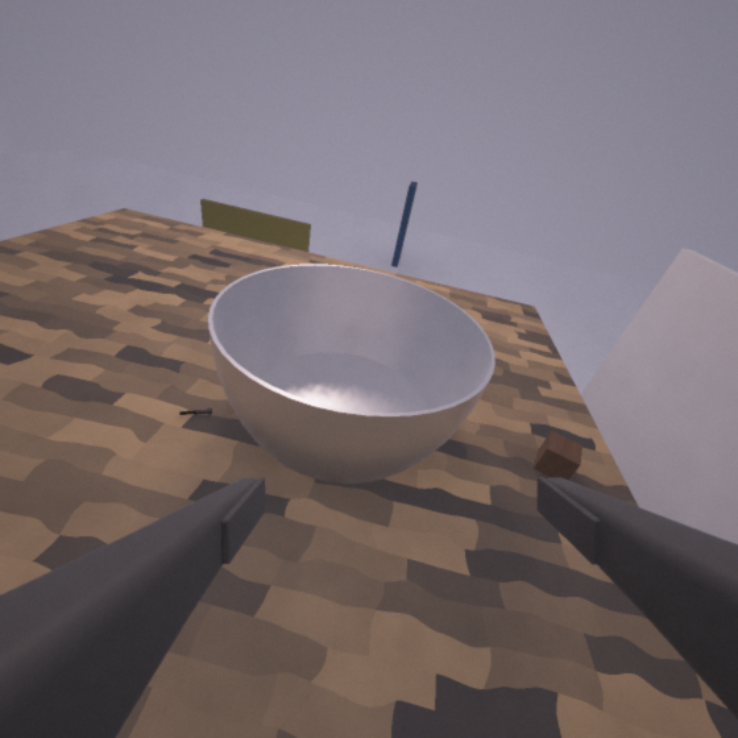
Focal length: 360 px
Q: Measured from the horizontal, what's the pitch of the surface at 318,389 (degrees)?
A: 0
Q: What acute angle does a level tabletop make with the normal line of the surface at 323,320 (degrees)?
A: 18
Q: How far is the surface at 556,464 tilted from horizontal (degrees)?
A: 90
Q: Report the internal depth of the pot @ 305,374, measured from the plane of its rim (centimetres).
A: 10.5
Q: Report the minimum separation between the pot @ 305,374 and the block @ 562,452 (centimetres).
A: 9.2
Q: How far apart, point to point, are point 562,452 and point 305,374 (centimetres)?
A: 28.0
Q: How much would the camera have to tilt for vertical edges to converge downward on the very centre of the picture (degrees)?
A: 54
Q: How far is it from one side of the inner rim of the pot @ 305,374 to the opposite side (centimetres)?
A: 24.4
